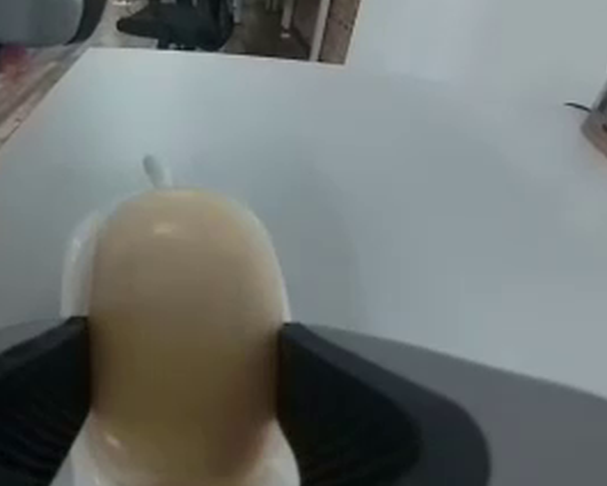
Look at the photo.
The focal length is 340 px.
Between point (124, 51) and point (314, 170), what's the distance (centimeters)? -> 28.9
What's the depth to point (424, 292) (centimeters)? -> 22.2
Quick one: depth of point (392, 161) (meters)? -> 0.312
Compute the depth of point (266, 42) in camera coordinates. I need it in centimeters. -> 248.2
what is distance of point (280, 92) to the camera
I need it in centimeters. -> 34.8
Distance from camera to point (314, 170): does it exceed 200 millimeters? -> Yes
